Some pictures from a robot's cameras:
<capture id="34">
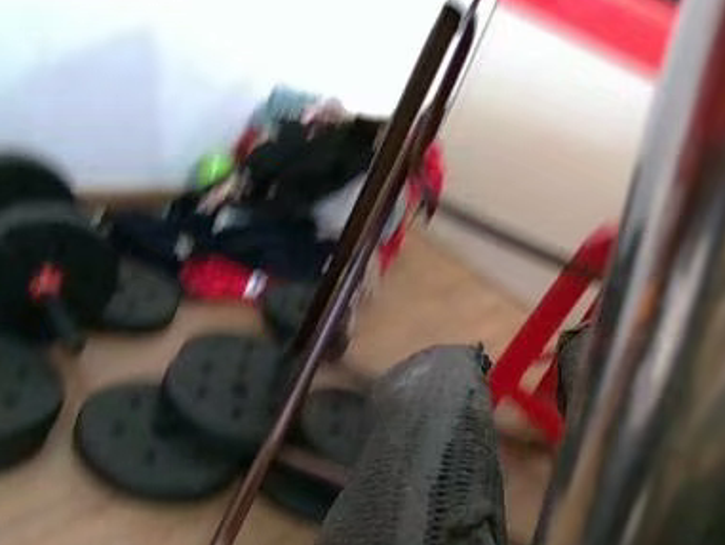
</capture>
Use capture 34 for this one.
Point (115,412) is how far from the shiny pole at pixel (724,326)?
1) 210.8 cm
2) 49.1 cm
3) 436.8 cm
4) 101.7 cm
4)
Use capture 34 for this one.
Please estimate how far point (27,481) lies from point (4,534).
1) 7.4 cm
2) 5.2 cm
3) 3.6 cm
1)
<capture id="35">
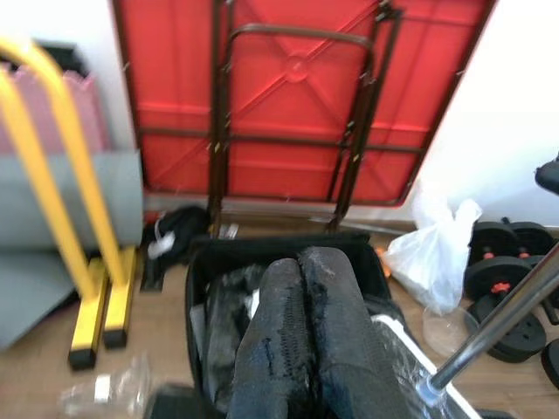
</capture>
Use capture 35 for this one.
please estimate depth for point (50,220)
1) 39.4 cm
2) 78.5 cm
2)
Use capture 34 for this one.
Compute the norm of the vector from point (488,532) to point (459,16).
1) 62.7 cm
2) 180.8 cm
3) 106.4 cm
1)
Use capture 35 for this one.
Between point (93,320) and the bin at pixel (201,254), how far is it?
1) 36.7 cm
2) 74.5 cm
1)
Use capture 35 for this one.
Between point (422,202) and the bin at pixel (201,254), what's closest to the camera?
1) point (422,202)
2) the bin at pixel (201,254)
2)
